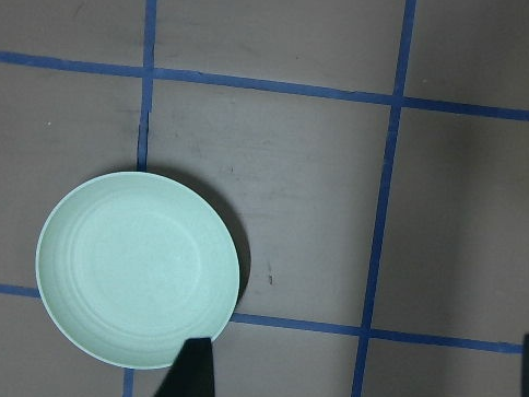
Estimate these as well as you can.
Q1. How far does the plate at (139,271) sit to either side of the jaws? I need it in cm.
A1. left by 20.0

Q2. I need the approach-axis distance from the fingertips to the plate. I need it in cm.
A2. 34.3

